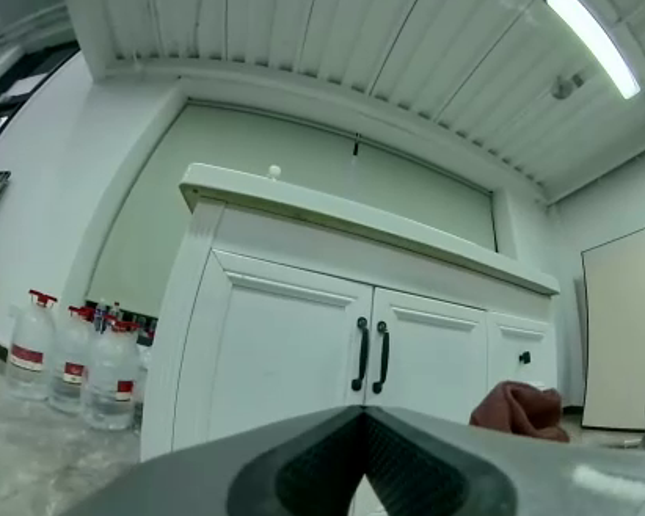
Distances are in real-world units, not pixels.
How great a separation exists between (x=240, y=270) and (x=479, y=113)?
269.6cm

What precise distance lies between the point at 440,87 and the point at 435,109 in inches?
9.56

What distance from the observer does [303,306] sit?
1.274 feet

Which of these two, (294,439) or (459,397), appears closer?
(294,439)

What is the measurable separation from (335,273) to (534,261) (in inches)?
105.53

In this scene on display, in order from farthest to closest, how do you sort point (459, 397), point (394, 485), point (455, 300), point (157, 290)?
point (157, 290) > point (455, 300) > point (459, 397) > point (394, 485)

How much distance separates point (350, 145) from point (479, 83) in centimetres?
134.0

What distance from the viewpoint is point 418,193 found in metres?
2.159

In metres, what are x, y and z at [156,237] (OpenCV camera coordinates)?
(-1.200, -0.169, 1.581)

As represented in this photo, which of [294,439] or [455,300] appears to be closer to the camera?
[294,439]

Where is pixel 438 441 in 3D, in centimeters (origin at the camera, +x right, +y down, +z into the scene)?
(3.8, 6.2, 5.9)

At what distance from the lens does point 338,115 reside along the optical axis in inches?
84.12

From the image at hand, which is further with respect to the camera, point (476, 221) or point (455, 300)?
point (476, 221)

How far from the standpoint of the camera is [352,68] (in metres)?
1.900

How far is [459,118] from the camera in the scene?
6.668 feet

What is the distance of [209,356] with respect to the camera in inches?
12.75

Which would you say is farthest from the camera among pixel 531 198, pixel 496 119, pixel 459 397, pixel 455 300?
pixel 531 198

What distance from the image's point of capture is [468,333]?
16.98 inches

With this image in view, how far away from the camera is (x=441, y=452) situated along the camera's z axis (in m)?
0.053

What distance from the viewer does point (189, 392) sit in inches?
11.68

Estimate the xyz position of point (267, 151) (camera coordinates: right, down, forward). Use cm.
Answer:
(-48.8, -93.2, 201.9)

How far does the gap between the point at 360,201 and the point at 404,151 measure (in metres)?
0.895

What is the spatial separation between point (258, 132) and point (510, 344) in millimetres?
2383
